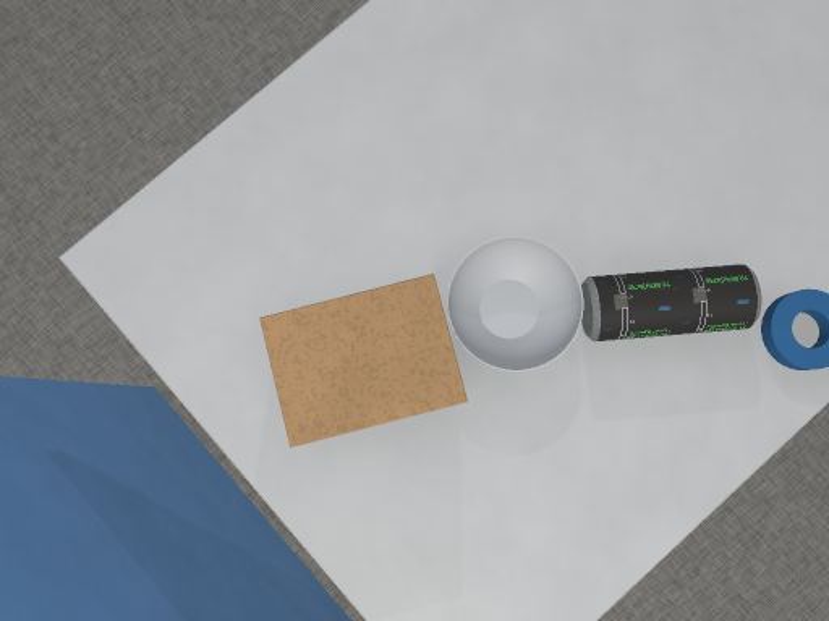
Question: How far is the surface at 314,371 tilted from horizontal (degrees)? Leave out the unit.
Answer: 0

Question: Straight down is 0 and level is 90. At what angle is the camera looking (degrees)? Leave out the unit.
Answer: 7

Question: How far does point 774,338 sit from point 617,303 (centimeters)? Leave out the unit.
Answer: 14

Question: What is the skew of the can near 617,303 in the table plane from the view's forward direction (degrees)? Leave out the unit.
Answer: 82

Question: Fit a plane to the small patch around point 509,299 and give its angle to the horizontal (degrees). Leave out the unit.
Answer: 0

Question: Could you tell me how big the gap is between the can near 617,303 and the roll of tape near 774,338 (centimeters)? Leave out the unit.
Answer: 2

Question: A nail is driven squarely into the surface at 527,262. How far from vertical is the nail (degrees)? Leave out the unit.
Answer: 43

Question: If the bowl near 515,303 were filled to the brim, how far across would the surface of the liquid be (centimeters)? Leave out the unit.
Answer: 11

